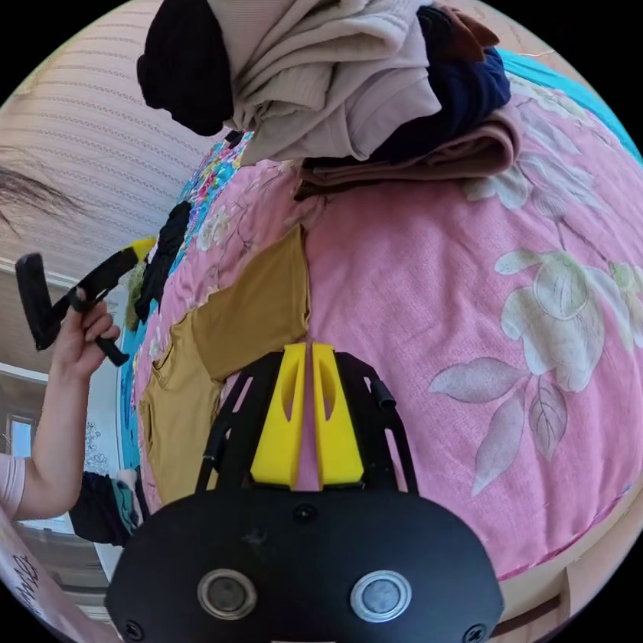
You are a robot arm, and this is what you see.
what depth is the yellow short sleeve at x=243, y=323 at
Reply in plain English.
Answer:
The yellow short sleeve at x=243, y=323 sits 303 mm from the camera.
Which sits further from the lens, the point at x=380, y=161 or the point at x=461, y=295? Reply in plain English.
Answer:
Of the point at x=461, y=295 and the point at x=380, y=161, the one with the larger depth is the point at x=380, y=161.
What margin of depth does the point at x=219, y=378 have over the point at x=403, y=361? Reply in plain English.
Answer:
How much farther the point at x=219, y=378 is than the point at x=403, y=361 from the camera: 146 mm.
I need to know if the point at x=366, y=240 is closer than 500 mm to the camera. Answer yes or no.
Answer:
yes
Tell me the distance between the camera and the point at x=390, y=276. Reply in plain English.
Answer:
Seen from the camera, the point at x=390, y=276 lies at a depth of 189 mm.
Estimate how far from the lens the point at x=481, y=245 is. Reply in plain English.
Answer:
The estimated depth of the point at x=481, y=245 from the camera is 147 mm.
